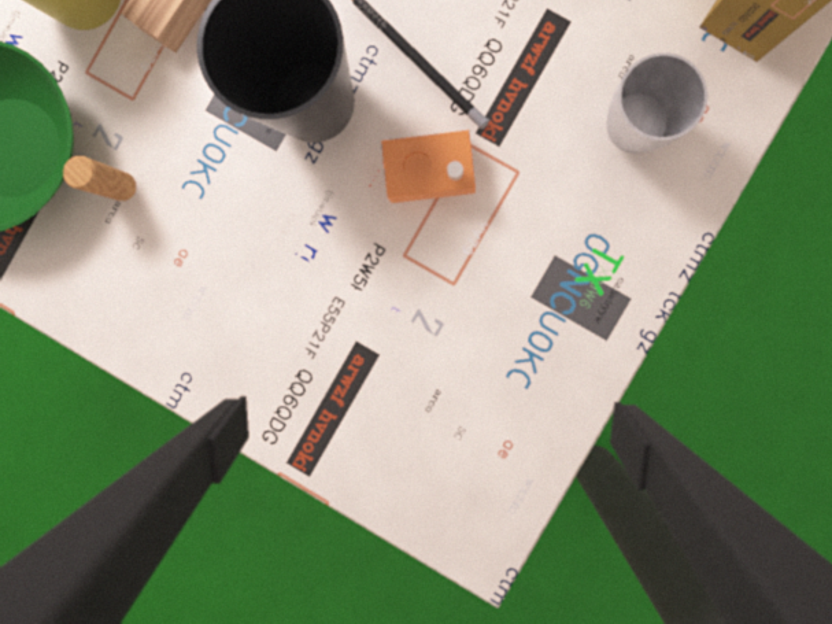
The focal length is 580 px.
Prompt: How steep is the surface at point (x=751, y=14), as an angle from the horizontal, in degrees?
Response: 90

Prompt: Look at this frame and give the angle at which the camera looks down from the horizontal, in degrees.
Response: 85

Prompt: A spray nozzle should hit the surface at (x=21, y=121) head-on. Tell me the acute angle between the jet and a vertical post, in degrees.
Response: 0

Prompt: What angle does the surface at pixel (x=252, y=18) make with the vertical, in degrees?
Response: 8

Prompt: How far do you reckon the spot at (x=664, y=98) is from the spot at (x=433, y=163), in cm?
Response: 16

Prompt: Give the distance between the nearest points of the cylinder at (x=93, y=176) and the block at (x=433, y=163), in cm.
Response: 19

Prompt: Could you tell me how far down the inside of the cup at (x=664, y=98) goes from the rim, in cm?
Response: 5

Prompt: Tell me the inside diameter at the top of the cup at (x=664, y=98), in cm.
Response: 5

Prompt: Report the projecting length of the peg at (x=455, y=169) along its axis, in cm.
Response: 1

